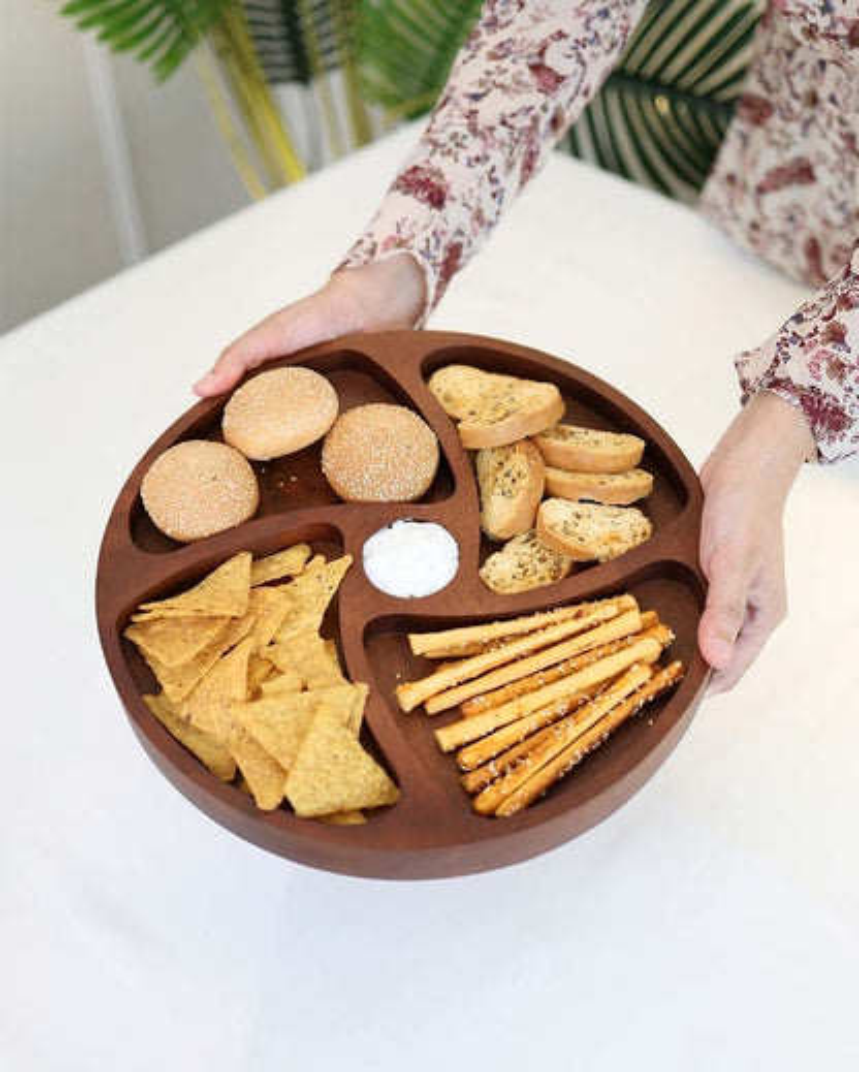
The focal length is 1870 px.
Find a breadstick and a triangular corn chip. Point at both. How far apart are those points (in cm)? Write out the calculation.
Breadstick: at (496, 657), depth ≈ 98.0 cm
Triangular corn chip: at (209, 593), depth ≈ 100.3 cm
Difference in the image plane ≈ 15.6 cm
Depth difference = 100.3 - 98.0 = 2.3 cm
Distance = sqrt(difference in the image plane^2 + depth difference^2) = sqrt(15.6^2 + 2.3^2) = 15.8 cm
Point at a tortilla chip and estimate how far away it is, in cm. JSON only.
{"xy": [296, 717], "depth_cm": 94.9}
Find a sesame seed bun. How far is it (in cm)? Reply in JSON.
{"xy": [380, 455], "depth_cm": 106.4}
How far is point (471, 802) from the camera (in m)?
0.94
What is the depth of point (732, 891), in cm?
103.1
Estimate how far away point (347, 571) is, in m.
1.02
